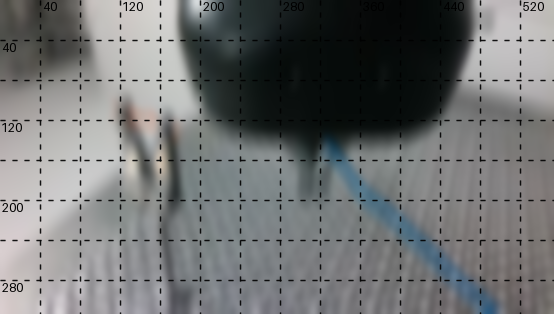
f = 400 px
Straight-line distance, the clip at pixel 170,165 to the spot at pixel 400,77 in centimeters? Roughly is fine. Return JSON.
{"answer_cm": 16}
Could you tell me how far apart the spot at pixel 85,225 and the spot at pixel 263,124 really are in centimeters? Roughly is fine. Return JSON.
{"answer_cm": 32}
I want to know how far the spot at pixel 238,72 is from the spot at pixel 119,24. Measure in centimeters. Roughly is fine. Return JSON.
{"answer_cm": 161}
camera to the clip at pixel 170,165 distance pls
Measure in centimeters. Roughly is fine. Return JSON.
{"answer_cm": 22}
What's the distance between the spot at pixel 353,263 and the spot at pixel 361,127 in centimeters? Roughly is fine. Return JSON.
{"answer_cm": 29}
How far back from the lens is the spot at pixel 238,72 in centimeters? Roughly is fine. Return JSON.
{"answer_cm": 8}
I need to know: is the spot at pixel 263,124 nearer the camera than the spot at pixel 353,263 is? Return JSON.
{"answer": true}
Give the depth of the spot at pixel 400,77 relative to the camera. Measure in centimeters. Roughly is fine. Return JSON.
{"answer_cm": 8}
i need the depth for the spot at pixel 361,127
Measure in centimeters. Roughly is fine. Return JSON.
{"answer_cm": 9}
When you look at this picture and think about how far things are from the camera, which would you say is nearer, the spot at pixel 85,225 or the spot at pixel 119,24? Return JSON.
{"answer": "spot at pixel 85,225"}
